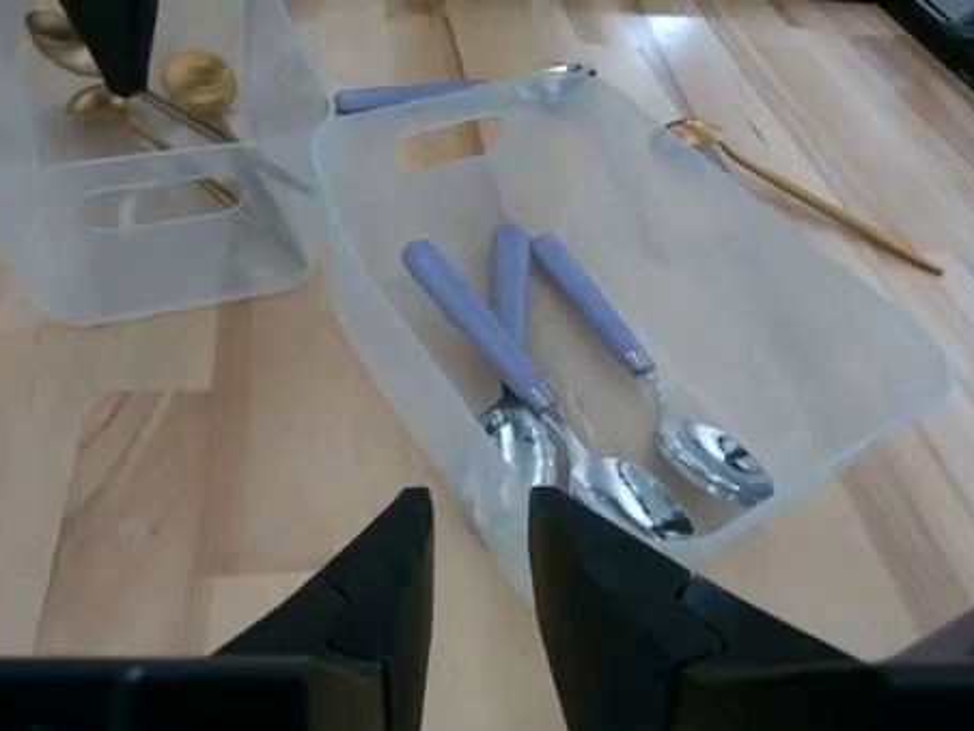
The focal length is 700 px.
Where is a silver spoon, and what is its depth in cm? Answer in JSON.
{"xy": [613, 486], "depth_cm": 25.5}
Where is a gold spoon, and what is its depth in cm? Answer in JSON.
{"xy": [703, 130], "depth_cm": 45.4}
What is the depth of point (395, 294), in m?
0.329
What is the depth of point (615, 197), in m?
0.398
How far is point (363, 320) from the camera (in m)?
0.306
